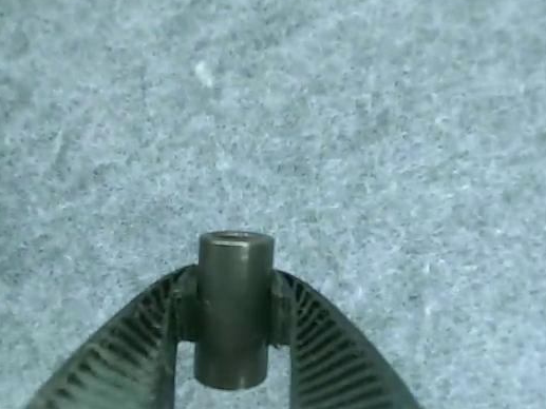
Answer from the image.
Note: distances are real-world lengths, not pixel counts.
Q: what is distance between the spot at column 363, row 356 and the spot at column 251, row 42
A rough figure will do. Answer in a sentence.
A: It comes to 109 mm.
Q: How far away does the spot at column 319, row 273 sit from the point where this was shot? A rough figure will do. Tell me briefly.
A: Close to 156 mm.
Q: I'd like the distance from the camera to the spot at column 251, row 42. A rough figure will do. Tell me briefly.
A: Roughly 158 mm.
